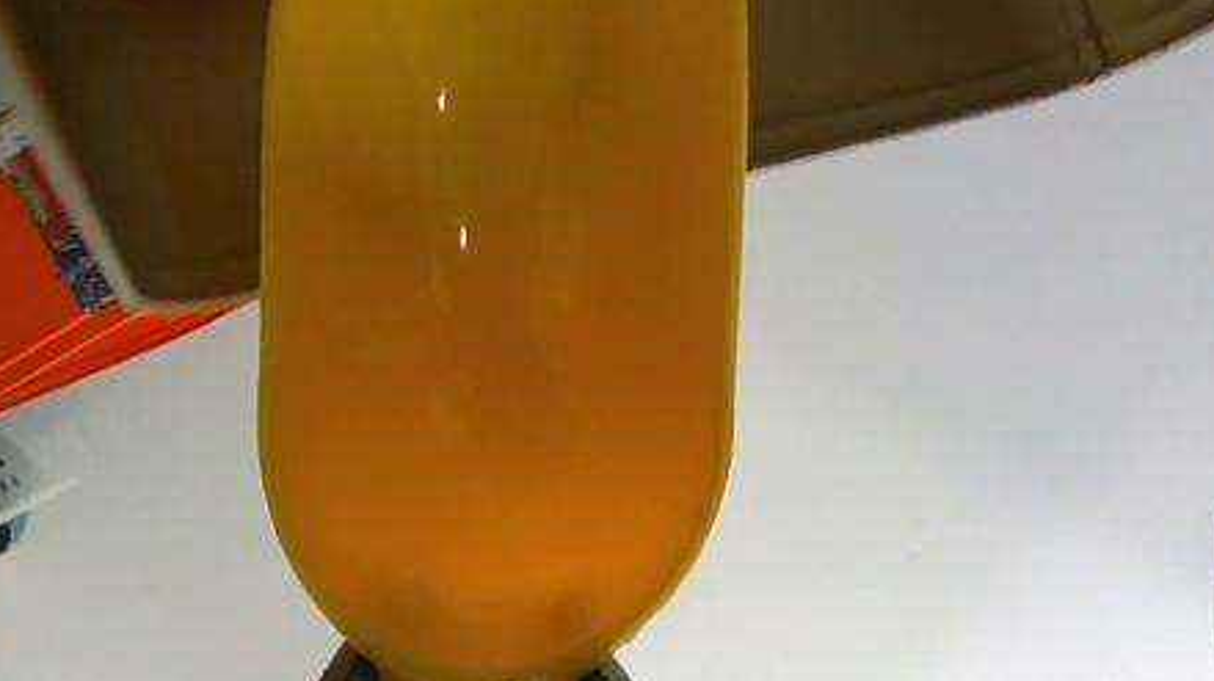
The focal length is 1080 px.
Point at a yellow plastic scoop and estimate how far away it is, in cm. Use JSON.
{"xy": [506, 128], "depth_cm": 10.2}
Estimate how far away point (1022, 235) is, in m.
0.541
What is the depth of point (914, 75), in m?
0.178
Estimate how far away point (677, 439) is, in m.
0.110
